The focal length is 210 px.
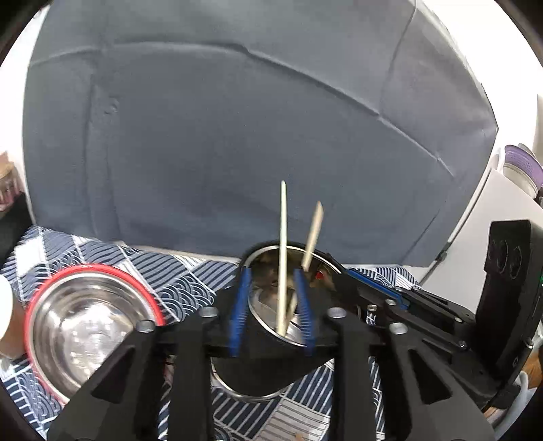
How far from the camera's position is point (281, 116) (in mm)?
239

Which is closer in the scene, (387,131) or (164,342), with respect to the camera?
(164,342)

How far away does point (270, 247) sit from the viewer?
17.0 cm

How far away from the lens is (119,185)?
23.8cm

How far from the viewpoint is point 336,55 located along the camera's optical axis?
0.20m

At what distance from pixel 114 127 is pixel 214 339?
274 millimetres

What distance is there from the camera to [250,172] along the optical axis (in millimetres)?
277

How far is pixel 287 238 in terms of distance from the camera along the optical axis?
1.200ft

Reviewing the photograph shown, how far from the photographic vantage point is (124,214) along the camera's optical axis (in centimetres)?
26.5

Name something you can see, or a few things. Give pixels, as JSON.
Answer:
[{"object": "red-rimmed steel bowl", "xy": [88, 326]}]

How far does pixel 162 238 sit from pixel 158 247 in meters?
0.02

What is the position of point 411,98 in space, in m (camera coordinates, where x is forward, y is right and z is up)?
(0.247, 0.240, 0.209)

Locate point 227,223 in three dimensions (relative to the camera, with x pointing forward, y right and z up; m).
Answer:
(0.319, -0.066, -0.003)

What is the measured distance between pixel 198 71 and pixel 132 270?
0.953ft

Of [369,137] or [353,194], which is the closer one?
[369,137]

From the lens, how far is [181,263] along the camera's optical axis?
0.32 metres

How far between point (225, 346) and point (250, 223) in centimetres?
26.7

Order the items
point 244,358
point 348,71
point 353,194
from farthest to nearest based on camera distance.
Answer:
point 353,194, point 348,71, point 244,358
